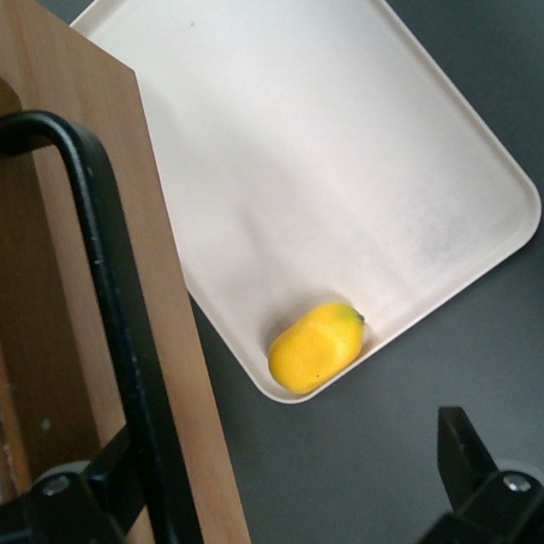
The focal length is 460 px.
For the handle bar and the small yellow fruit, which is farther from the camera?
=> The small yellow fruit
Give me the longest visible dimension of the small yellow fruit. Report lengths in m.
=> Approximately 0.081 m
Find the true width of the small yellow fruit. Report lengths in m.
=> Approximately 0.048 m
